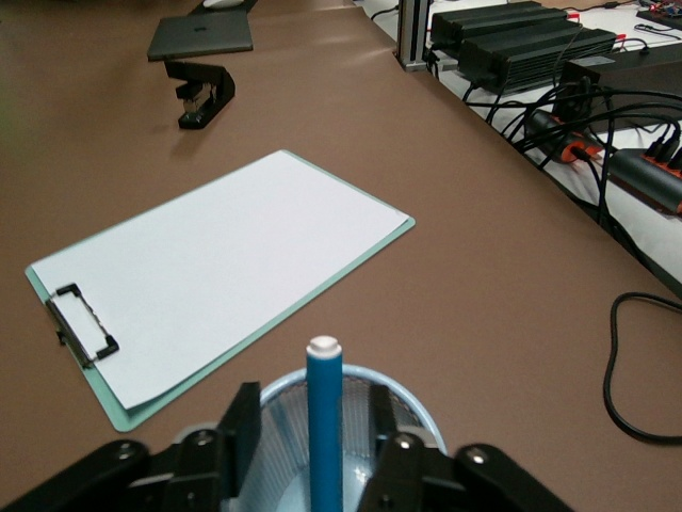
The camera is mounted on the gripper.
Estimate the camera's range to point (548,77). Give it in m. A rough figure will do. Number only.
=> 0.68
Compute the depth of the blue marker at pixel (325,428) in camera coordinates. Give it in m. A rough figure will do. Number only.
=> 0.17
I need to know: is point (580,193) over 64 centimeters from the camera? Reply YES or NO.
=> NO
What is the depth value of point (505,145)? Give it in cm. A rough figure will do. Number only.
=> 53
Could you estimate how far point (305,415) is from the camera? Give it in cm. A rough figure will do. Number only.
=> 20
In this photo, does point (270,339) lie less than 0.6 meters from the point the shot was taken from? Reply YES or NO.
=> YES
